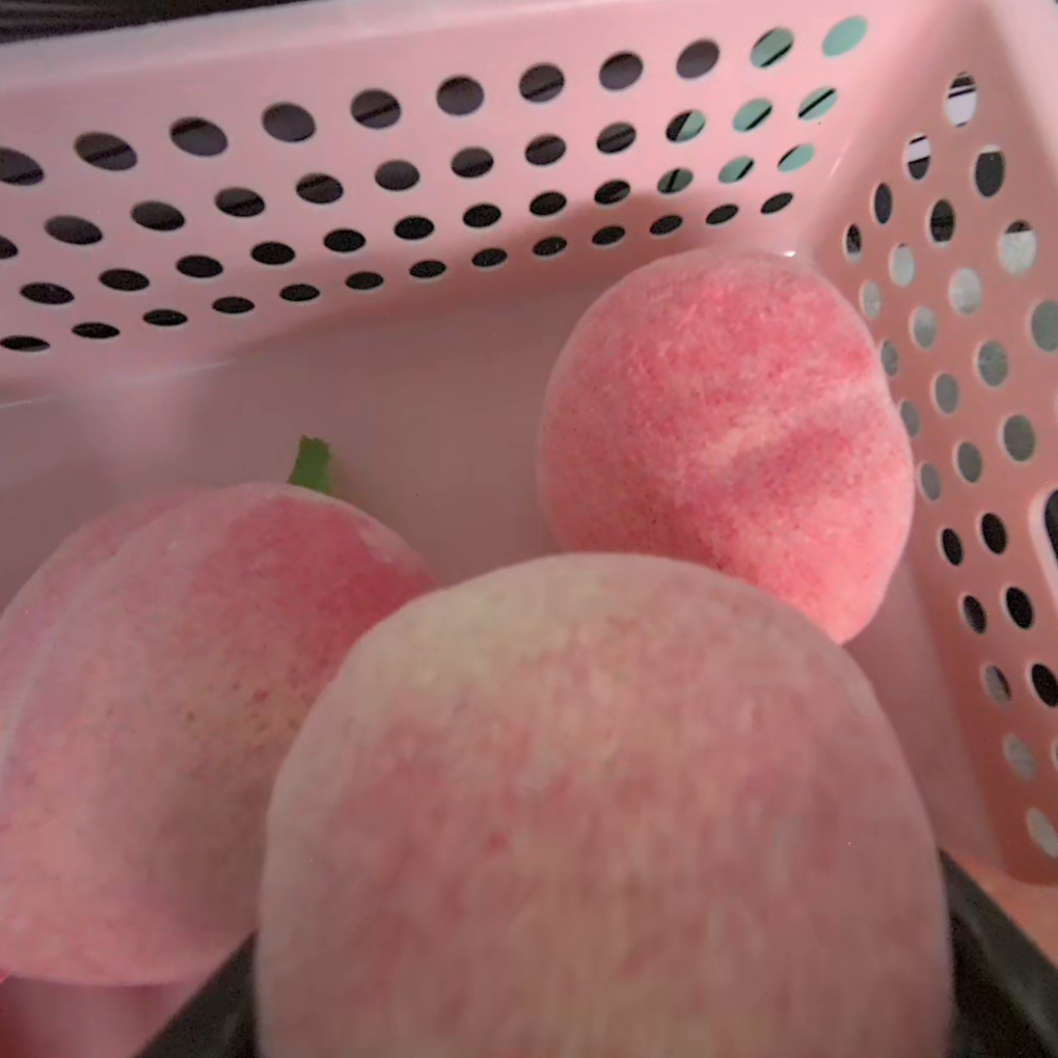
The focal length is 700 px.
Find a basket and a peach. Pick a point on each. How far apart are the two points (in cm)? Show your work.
Basket: pixel (21, 286), depth ≈ 13.6 cm
Peach: pixel (602, 878), depth ≈ 5.9 cm
Gap in the image plane ≈ 13.4 cm
Depth gap = 13.6 - 5.9 = 7.7 cm
Total distance = √(gap in the image plane² + depth gap²) = √(13.4² + 7.7²) = 15.5 cm
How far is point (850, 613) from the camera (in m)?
0.118
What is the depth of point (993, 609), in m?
0.147
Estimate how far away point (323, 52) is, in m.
0.109
